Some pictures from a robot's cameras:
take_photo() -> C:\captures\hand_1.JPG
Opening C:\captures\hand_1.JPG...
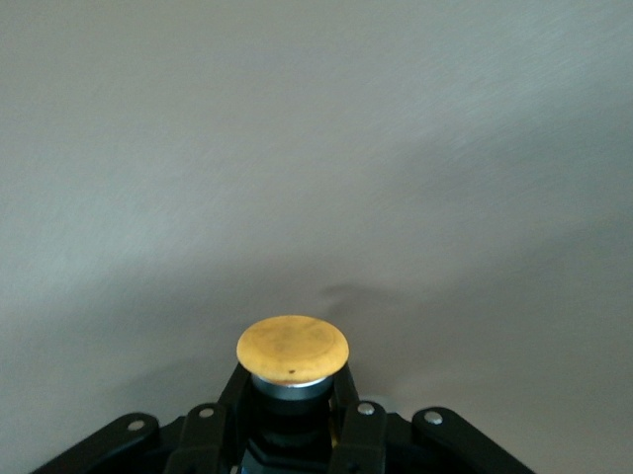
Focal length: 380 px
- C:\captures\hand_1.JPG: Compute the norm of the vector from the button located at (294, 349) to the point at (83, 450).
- 2.6 inches.
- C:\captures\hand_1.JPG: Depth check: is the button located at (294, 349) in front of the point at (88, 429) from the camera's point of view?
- Yes.
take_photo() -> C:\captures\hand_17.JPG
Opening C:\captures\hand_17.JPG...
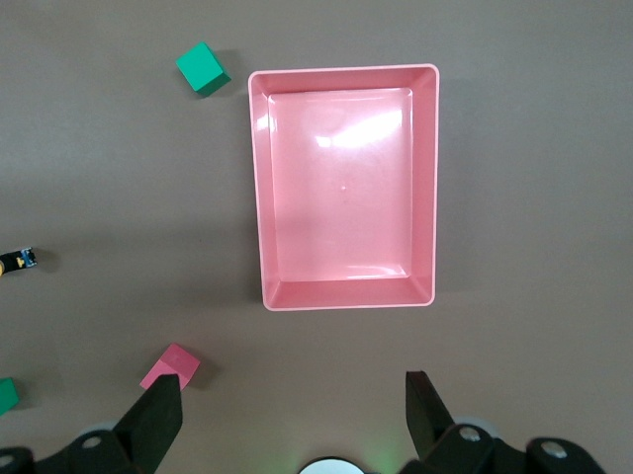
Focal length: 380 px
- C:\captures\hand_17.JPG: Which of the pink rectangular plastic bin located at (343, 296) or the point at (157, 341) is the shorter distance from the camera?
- The pink rectangular plastic bin located at (343, 296).
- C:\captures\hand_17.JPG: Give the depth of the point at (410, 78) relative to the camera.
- 20.5 inches.
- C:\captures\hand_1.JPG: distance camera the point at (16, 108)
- 7.5 inches.
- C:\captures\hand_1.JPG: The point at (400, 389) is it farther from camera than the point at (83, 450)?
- Yes.
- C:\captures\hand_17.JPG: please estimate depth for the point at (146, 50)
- 22.1 inches.
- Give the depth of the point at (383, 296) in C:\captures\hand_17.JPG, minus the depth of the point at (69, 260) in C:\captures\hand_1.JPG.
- 14.4 inches.
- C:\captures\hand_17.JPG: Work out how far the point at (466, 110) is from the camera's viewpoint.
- 22.6 inches.
